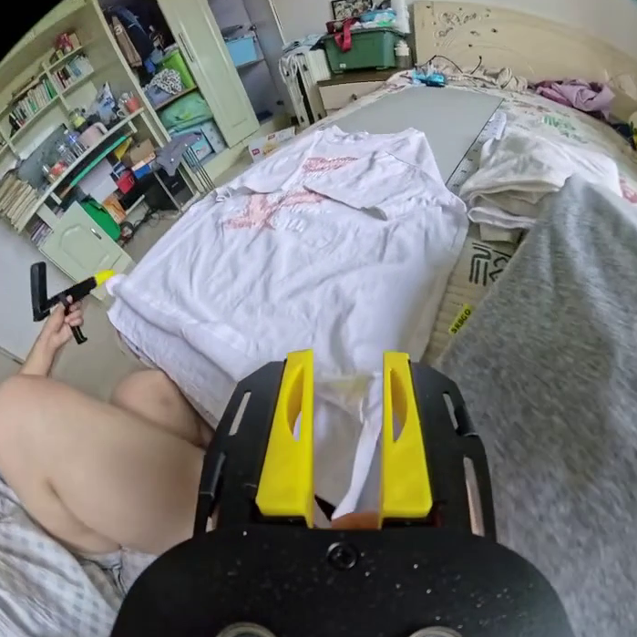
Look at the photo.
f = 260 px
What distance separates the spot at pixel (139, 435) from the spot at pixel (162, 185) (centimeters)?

185.0cm

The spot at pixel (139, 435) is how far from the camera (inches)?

9.3in

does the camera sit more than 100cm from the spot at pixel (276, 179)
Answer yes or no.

no

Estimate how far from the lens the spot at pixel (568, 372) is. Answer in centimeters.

9.2cm

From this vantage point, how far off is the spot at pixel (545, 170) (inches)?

8.9in

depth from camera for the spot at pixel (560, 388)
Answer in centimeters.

9.1cm

